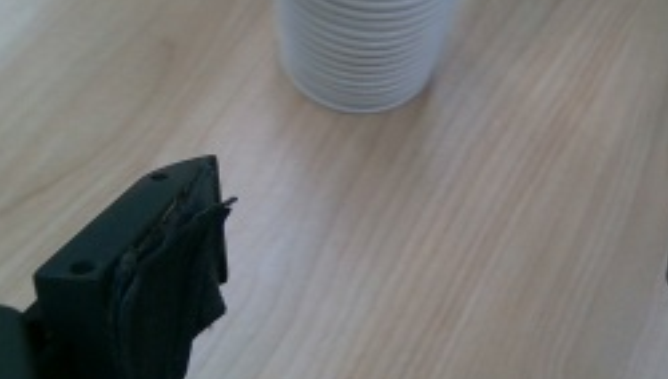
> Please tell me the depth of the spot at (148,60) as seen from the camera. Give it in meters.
Roughly 0.262 meters
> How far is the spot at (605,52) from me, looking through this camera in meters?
Roughly 0.272 meters
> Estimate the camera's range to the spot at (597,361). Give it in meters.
Roughly 0.216 meters
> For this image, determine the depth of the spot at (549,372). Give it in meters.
Roughly 0.214 meters
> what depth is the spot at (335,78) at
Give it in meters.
Roughly 0.234 meters
